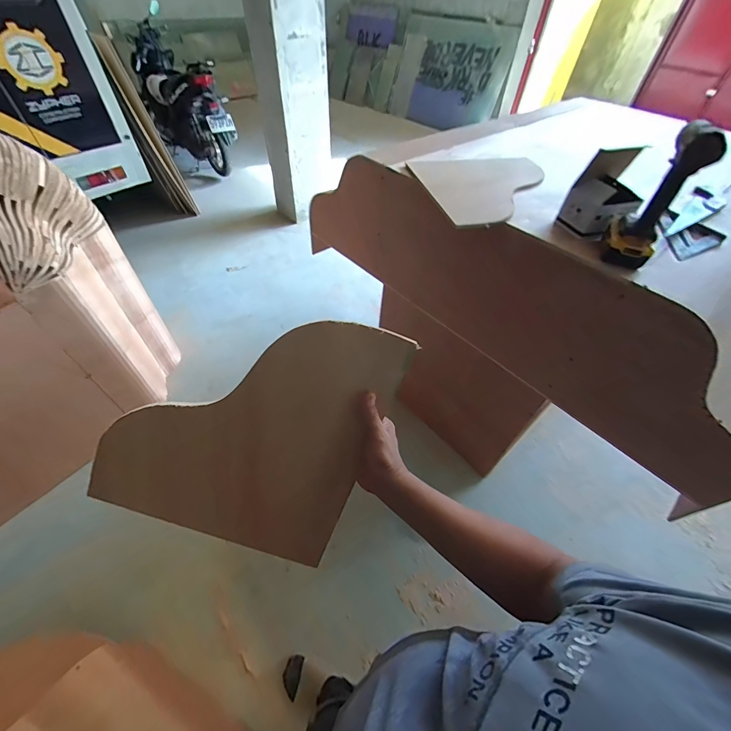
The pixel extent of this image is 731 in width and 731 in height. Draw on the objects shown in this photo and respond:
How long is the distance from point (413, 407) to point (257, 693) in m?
1.20

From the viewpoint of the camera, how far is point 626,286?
2.263ft

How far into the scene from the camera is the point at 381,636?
111.3 centimetres

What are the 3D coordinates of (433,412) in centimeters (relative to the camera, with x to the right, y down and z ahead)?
(32.1, 22.1, 159.0)

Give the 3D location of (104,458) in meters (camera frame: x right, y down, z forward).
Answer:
(-0.397, 0.141, 0.511)

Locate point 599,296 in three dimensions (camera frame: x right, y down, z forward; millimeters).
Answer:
(506, -150, 726)

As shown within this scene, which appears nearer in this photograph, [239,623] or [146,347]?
[239,623]

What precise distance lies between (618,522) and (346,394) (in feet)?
5.79

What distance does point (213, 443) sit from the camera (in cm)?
51.2

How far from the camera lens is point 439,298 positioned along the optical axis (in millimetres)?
1102

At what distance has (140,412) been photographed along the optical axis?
48.9cm

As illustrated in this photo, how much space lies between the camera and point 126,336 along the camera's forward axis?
1492mm

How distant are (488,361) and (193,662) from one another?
1436 mm

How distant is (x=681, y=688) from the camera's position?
179 mm

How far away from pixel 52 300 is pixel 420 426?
63.99 inches

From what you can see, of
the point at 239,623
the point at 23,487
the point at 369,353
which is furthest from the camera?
the point at 23,487

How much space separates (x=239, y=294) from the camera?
7.718 ft

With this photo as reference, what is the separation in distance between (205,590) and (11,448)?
90.7 centimetres

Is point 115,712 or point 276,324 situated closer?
point 115,712

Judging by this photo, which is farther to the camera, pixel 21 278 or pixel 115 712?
pixel 21 278

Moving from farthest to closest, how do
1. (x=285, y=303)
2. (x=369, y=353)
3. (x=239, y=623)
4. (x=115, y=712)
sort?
(x=285, y=303), (x=239, y=623), (x=115, y=712), (x=369, y=353)

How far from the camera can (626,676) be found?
0.632ft

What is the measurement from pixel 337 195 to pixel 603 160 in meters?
0.80
